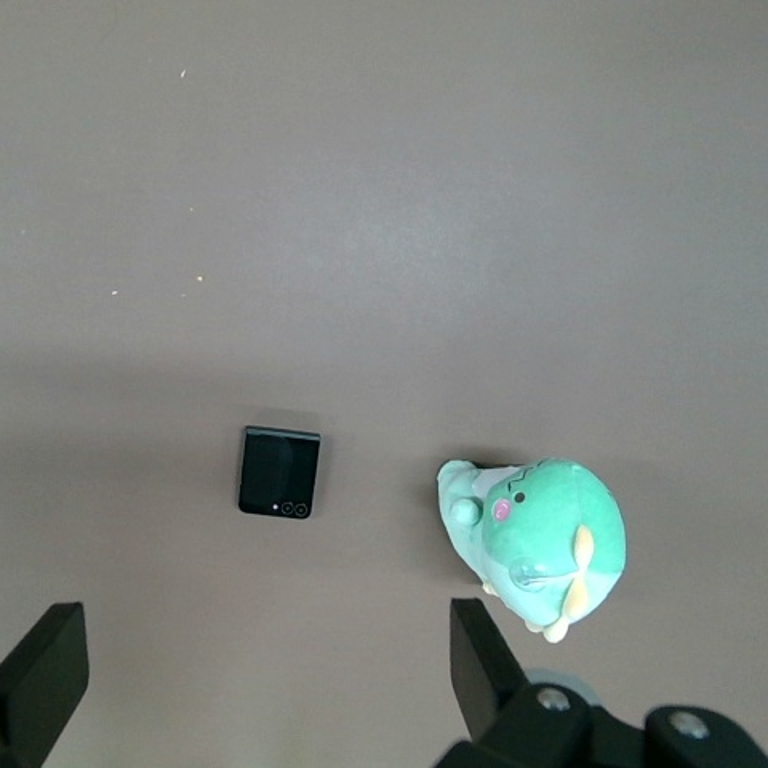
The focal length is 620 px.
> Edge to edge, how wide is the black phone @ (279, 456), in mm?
68 millimetres
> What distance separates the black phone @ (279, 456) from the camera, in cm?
58.3 centimetres
